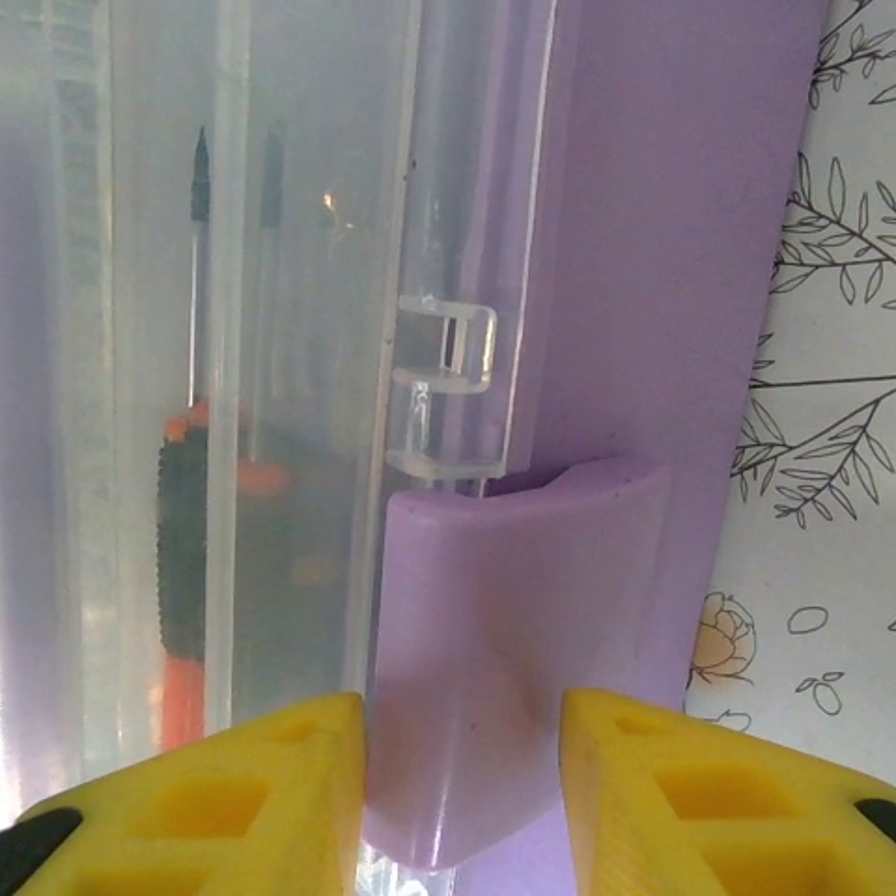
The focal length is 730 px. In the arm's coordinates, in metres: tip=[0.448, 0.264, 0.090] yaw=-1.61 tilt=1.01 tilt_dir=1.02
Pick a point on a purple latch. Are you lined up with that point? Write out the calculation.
Purple latch: pixel (506, 598)
Spot straight below the gripper: (464, 725)
Gap right in the picture ~ 0.010 m
Gap up in the picture ~ 0.018 m
Picture right, in the arm's axes = (cos(yaw), sin(yaw)) = (cos(-1.61), sin(-1.61)) = (-0.039, -0.999)
Picture up, in the arm's axes = (-sin(yaw), cos(yaw)) = (0.999, -0.039)
Move = gap right * picture right + gap up * picture up = 0.010 * (-0.039, -0.999) + 0.018 * (0.999, -0.039) = (0.018, -0.011) m
Goal = tip + move = (0.448, 0.264) + (0.018, -0.011) = (0.466, 0.253) m
Length of the move = sqrt(0.018**2 + (-0.011)**2) = 0.021 m
Lined up (within 0.02 m)? 0.021 >= 0.02, so no
